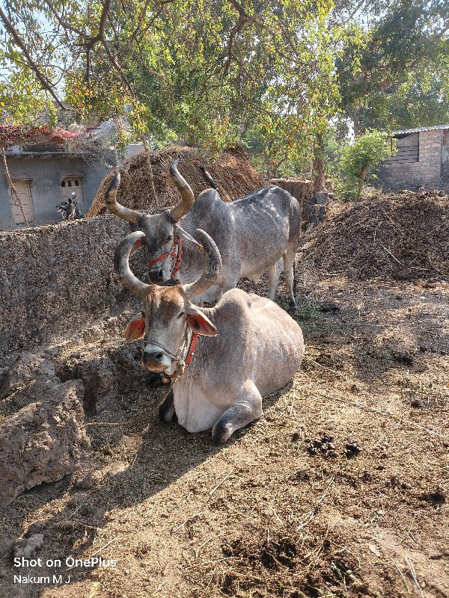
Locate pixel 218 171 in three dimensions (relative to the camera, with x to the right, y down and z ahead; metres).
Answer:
(-0.10, -2.34, 9.40)

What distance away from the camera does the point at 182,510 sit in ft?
10.5

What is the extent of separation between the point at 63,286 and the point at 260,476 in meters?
2.41

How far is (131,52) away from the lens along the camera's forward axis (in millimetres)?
8094

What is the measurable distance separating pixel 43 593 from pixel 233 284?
380cm

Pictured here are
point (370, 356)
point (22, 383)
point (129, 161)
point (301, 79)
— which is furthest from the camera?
point (129, 161)

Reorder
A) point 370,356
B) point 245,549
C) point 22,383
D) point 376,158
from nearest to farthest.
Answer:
point 245,549 → point 22,383 → point 370,356 → point 376,158

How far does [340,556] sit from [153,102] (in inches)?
410

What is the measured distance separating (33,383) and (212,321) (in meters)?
1.46

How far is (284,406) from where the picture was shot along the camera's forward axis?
4516mm

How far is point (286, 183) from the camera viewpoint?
13.3 meters

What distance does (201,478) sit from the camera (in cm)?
352

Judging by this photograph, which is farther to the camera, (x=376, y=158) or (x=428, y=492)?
(x=376, y=158)

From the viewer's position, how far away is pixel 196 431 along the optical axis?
4047mm

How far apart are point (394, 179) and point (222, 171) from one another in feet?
39.0

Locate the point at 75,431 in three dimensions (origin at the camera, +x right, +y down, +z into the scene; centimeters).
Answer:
(-103, 91, 353)

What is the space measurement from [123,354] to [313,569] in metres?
2.63

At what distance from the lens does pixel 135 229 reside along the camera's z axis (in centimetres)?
546

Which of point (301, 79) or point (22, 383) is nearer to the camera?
point (22, 383)

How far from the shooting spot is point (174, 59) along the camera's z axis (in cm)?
945

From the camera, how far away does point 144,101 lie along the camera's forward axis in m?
10.2

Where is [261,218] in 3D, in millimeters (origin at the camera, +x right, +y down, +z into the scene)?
(473, -1027, 6543)

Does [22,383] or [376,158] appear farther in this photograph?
[376,158]
